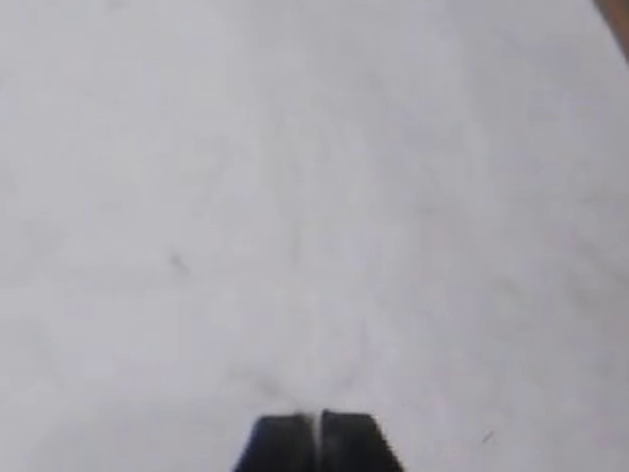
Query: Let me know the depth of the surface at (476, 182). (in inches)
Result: 17.4 inches.
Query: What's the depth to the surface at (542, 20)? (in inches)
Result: Close to 20.9 inches.
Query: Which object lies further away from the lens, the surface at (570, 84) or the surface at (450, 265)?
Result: The surface at (570, 84) is deeper.
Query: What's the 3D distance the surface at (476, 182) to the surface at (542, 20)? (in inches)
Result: That's roughly 5.4 inches.
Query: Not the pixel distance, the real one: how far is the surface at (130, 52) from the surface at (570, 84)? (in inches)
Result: They're about 8.7 inches apart.
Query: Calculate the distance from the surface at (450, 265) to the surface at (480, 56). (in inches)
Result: roughly 5.7 inches
